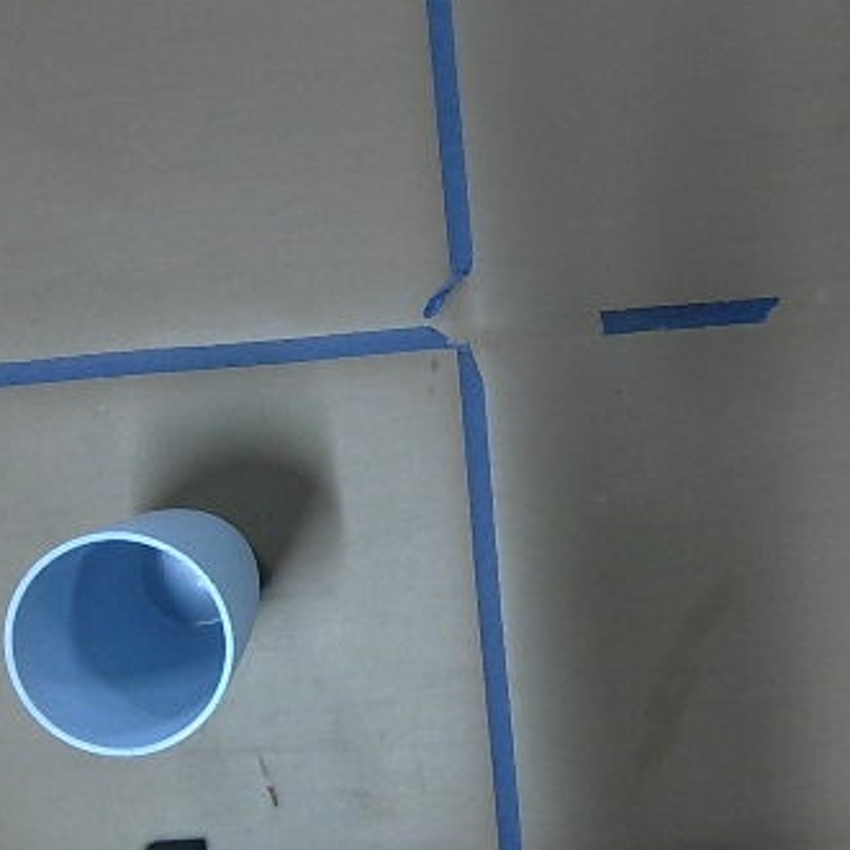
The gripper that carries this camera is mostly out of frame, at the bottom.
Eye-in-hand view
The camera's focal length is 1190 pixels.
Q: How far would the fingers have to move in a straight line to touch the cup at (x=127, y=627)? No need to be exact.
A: About 15 in straight-line.
